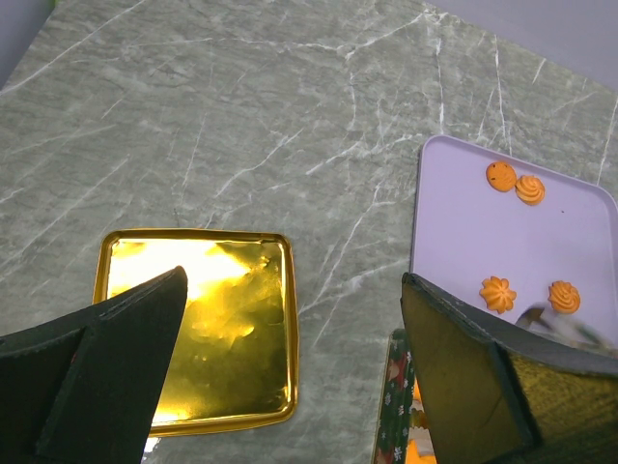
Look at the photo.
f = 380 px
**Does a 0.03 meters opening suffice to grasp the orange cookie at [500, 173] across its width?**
No.

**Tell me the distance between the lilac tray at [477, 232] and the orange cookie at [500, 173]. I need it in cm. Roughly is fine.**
9 centimeters.

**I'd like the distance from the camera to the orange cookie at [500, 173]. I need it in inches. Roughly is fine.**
19 inches.

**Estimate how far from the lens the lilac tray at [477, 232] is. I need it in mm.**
458 millimeters.

